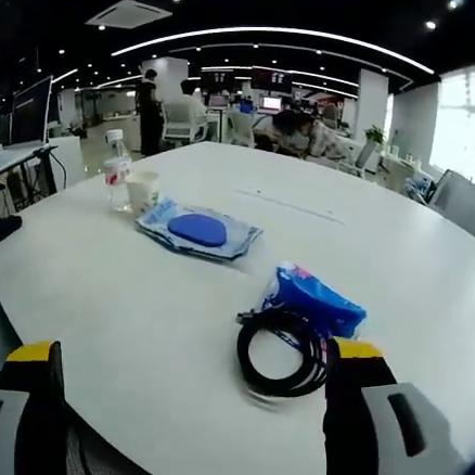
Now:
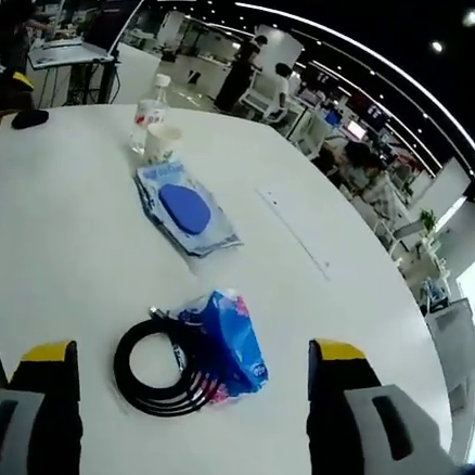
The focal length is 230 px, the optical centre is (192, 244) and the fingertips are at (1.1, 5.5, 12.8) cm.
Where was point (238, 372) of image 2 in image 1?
[339, 315]
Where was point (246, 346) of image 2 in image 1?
[327, 296]
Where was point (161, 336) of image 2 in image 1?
[261, 334]
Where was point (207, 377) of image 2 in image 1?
[322, 338]
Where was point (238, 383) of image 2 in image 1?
[345, 325]
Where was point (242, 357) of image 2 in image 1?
[334, 302]
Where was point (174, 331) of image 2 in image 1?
[268, 322]
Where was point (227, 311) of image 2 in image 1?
[296, 278]
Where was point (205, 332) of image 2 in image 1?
[291, 305]
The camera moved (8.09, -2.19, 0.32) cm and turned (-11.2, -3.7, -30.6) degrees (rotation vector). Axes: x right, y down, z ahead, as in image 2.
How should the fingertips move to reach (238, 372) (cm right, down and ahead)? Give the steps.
Same point in image 1: (339, 315)
Lens distortion: too large to triangulate
Estimated depth ~ 21.9 cm
Right of the camera ~ 5.0 cm
Down from the camera ~ 13.9 cm
From the fingertips = (right, down, depth) - fingertips = (5.0, 13.9, 21.9) - (1.1, 5.5, 12.8) = (3.9, 8.4, 9.1) cm
Would closing now pinch that exact spot? no
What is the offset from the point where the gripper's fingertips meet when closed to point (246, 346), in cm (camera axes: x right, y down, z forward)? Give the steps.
Same point in image 1: (327, 296)
Lens distortion: too large to triangulate
Estimated depth ~ 25.8 cm
Right of the camera ~ 6.7 cm
Down from the camera ~ 12.6 cm
From the fingertips = (right, down, depth) - fingertips = (6.7, 12.6, 25.8) - (1.1, 5.5, 12.8) = (5.6, 7.1, 13.0) cm
Would closing now pinch that exact spot? no
